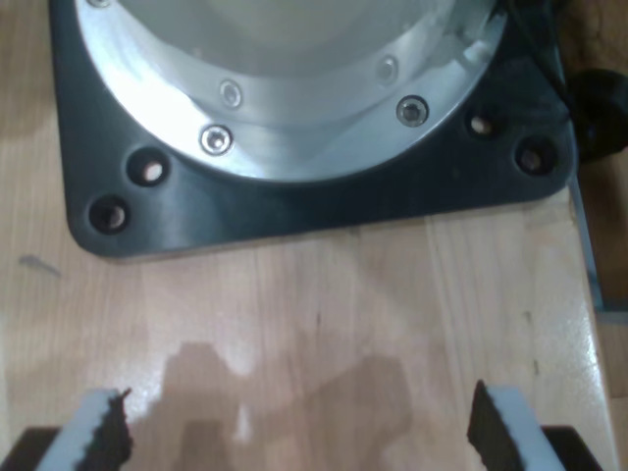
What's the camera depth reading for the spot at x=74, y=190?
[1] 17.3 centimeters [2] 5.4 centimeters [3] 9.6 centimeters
1
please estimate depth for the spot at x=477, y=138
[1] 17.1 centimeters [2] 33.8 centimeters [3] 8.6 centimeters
1
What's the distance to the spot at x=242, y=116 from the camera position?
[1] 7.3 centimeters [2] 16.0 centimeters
2
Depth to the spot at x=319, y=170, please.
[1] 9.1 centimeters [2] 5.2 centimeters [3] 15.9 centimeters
3
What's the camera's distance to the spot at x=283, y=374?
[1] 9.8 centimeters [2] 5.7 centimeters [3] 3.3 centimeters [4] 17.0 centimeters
4
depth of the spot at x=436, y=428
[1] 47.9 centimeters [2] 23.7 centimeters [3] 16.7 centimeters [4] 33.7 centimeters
3
